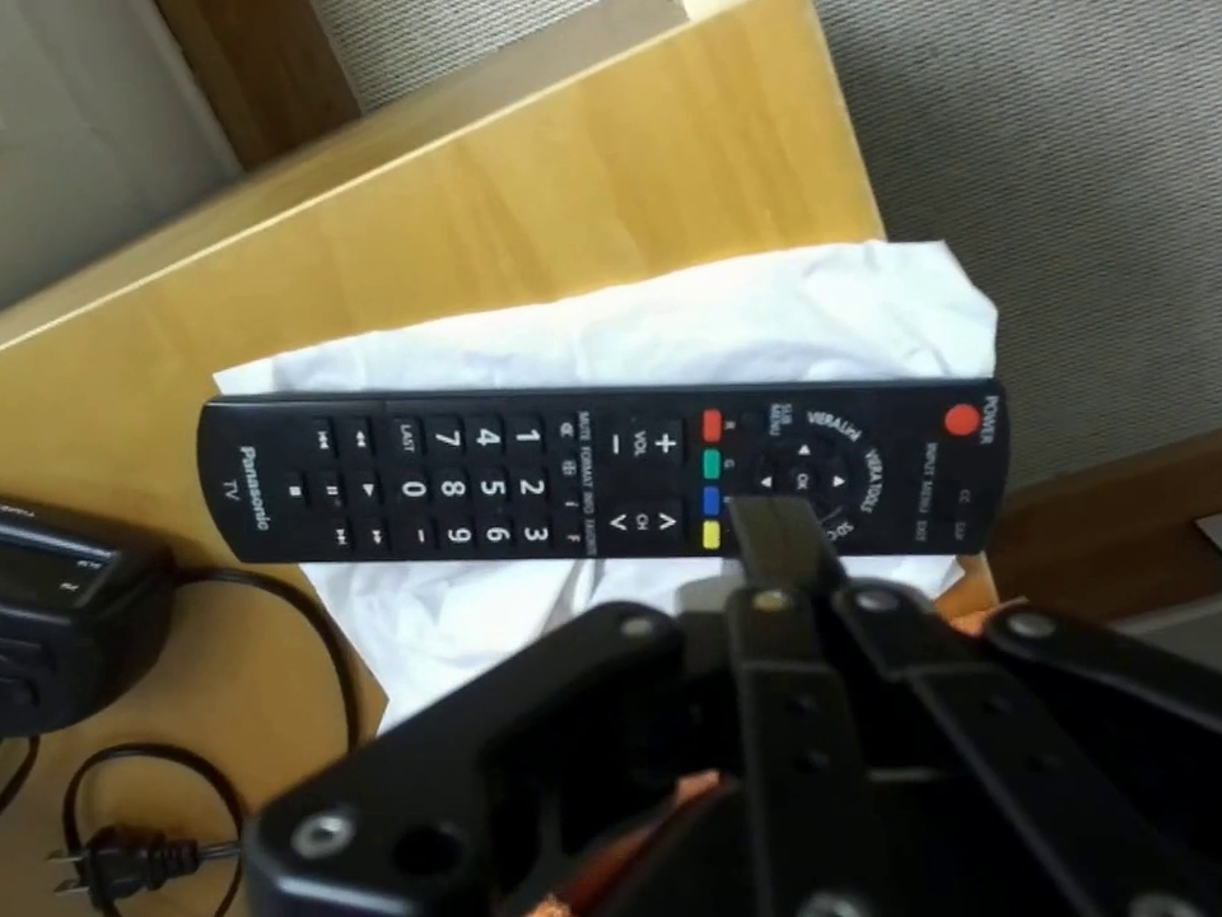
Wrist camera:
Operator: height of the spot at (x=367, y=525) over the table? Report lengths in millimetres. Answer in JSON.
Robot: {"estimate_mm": 21}
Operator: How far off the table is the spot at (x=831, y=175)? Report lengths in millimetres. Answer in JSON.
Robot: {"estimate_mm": 0}
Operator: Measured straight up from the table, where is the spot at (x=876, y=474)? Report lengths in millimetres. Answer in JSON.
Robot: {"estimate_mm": 26}
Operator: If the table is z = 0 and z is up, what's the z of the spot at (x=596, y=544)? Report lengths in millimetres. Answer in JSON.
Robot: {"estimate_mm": 19}
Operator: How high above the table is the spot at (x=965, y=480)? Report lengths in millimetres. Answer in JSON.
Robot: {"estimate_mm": 26}
